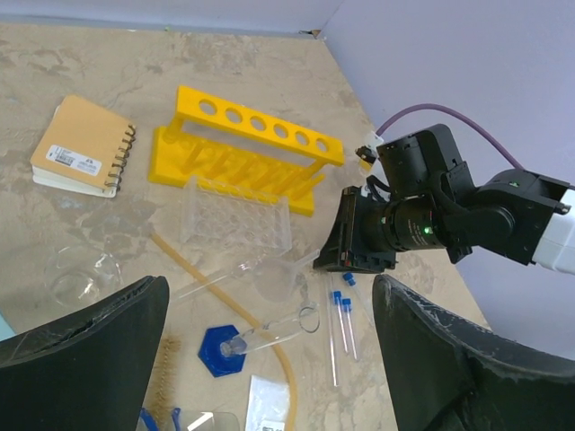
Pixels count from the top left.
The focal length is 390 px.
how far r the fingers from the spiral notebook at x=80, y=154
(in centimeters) 35.4 cm.
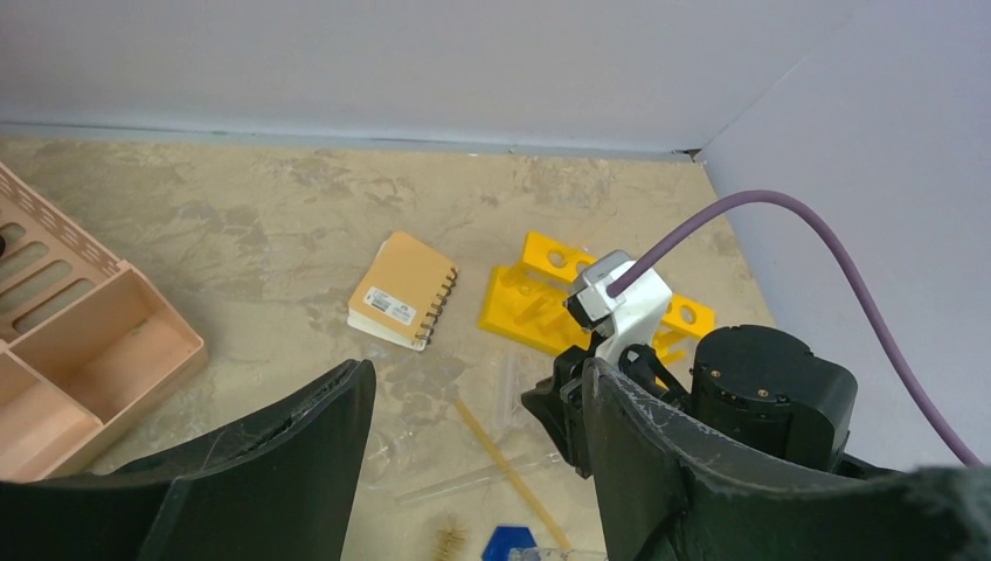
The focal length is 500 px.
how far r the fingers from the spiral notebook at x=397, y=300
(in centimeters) 36.4 cm.
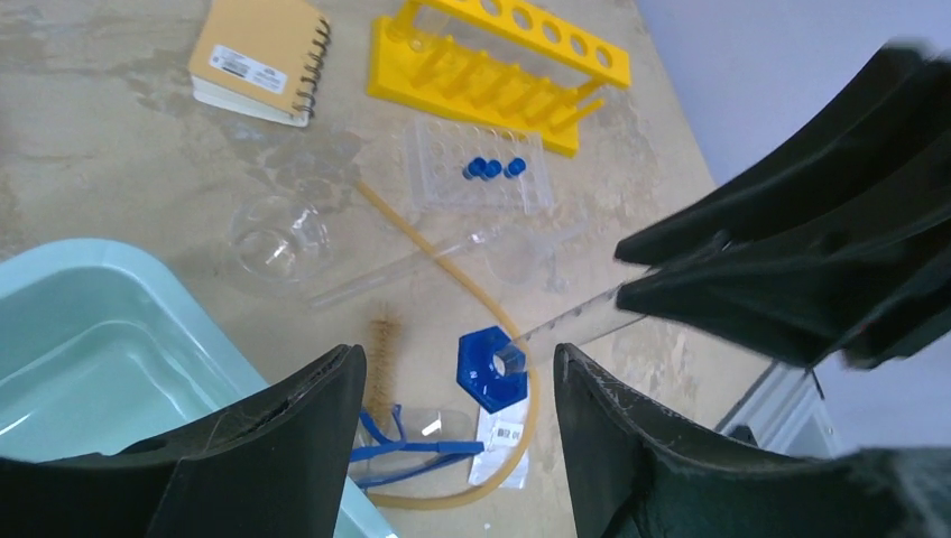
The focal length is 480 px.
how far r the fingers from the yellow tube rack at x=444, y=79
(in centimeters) 36.9 cm.
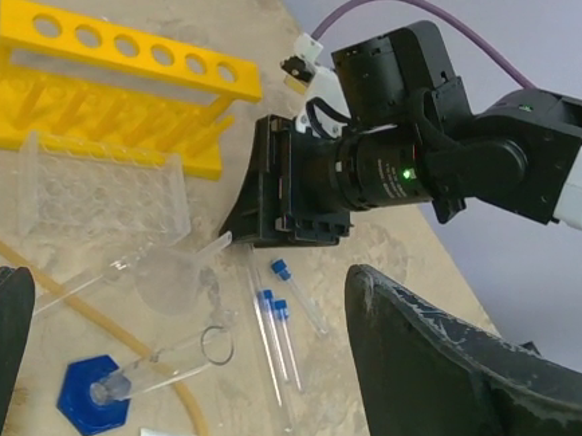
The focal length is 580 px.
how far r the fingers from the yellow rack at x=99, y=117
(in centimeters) 38.0 cm.
